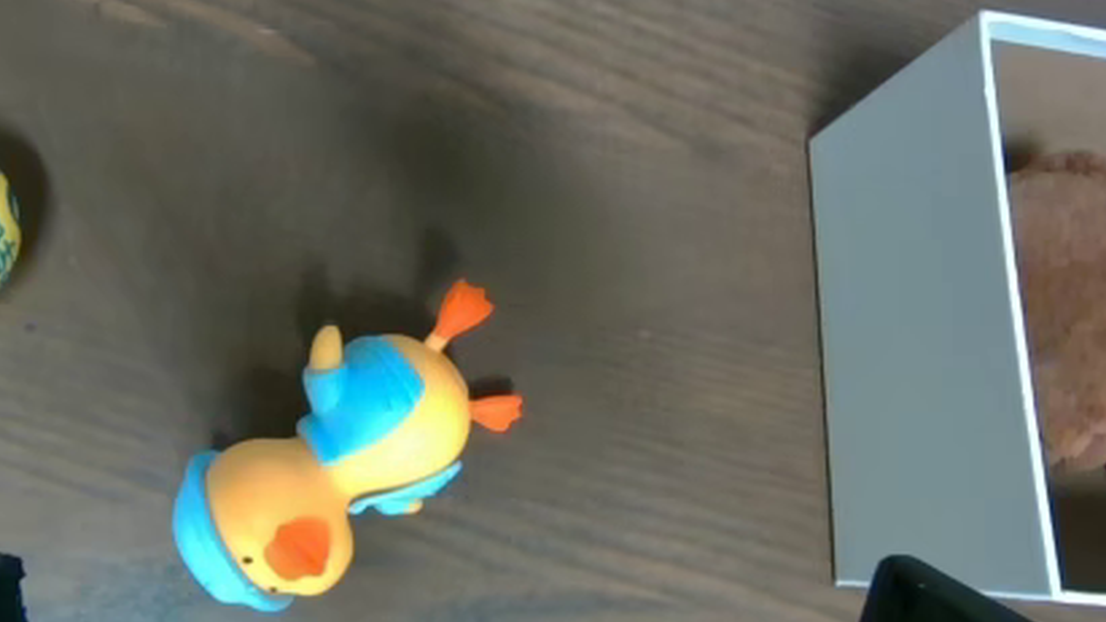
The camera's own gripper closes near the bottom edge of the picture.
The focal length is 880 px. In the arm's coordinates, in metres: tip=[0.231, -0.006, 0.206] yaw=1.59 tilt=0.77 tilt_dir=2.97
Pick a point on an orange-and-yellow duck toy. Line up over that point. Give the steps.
Orange-and-yellow duck toy: at (273, 494)
Where the gripper would land: (324, 577)
Error right in the image ≈ -0.017 m
Error up in the image ≈ 0.023 m
Image right, in the arm's axes = (cos(yaw), sin(yaw)) = (cos(1.59), sin(1.59)) = (-0.019, 1.000)
Image up, in the arm's axes = (-sin(yaw), cos(yaw)) = (-1.000, -0.019)
Move = error right × image right + error up × image up = -0.017 × (-0.019, 1.000) + 0.023 × (-1.000, -0.019) = (-0.023, -0.017) m
Goal = tip + move = (0.231, -0.006) + (-0.023, -0.017) = (0.208, -0.023) m
Length of the move = √((-0.023)² + (-0.017)²) = 0.029 m
Lined up before moving (within 0.02 m)? 0.029 ≥ 0.02, so no
